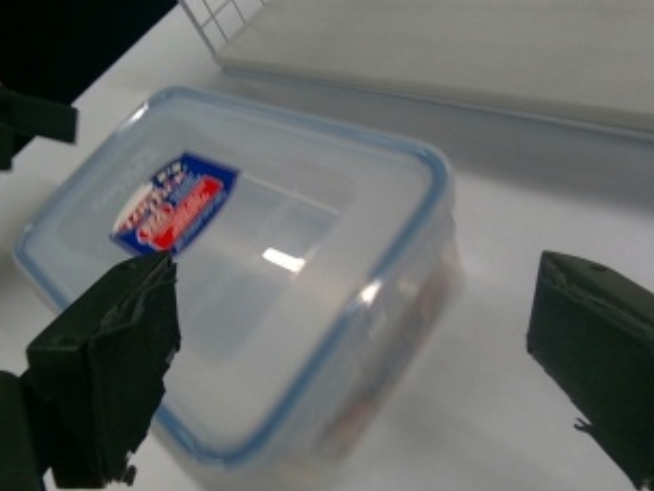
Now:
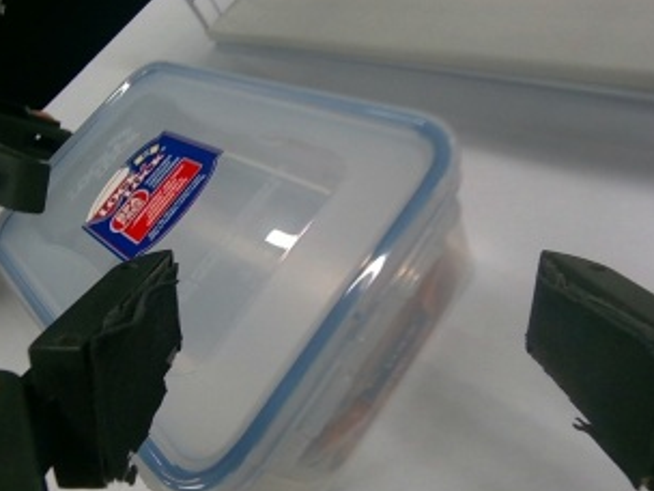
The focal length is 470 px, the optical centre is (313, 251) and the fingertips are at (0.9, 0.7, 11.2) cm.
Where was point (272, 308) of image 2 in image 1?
[288, 314]
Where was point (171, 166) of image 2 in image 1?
[193, 184]
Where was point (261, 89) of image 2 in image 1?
[276, 117]
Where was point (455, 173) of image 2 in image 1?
[450, 195]
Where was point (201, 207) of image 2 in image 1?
[222, 222]
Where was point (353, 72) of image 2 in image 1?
[354, 99]
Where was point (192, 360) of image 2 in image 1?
[216, 357]
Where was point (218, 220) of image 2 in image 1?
[238, 235]
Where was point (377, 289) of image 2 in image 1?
[382, 296]
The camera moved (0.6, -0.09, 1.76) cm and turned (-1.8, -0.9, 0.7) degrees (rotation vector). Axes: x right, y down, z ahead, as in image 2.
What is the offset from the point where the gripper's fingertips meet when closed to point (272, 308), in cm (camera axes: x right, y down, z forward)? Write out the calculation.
Match in image 1: (288, 314)
Lens distortion: small
Without the rotation = (288, 314) rotated by (1.8, 0.9, -0.7) degrees = (296, 299)
Shift in x = 296 − 272 = 24 px
Pixels from centre = 296 − 313 = -17 px
Depth = (focal length × move right − pixels from centre × move ahead) ÷ shift = (470 × 0.6 − (-17) × 1.76) ÷ 24 = (282 − (-29.92)) ÷ 24 = 311.92 ÷ 24 = 13.0 cm
Right of the camera = (x − centre x) × depth ÷ focal length = (272 − 313) × 13.0 ÷ 470 = -1.1 cm
Down from the camera = (y − centre y) × depth ÷ focal length = (308 − 251) × 13.0 ÷ 470 = 1.6 cm
Offset = (right, down, depth) − fingertips = (-1.1, 1.6, 13.0) − (0.9, 0.7, 11.2) = (-2.0, 0.9, 1.8) cm
If I closed now, would that point be between the fingertips? maybe
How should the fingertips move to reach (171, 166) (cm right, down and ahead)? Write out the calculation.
Match in image 1: (193, 184)
Lens distortion: small
Without the rotation = (193, 184) rotated by (1.8, 0.9, -0.7) degrees = (199, 171)
Shift in x = 199 − 171 = 28 px
Pixels from centre = 199 − 313 = -114 px
Depth = (focal length × move right − pixels from centre × move ahead) ÷ shift = (470 × 0.6 − (-114) × 1.76) ÷ 28 = (282 − (-200.64)) ÷ 28 = 482.64 ÷ 28 = 17.2 cm
Right of the camera = (x − centre x) × depth ÷ focal length = (171 − 313) × 17.2 ÷ 470 = -5.2 cm
Down from the camera = (y − centre y) × depth ÷ focal length = (166 − 251) × 17.2 ÷ 470 = -3.1 cm
Offset = (right, down, depth) − fingertips = (-5.2, -3.1, 17.2) − (0.9, 0.7, 11.2) = (-6.1, -3.8, 6.0) cm
If I closed now, would that point be between the fingertips? no
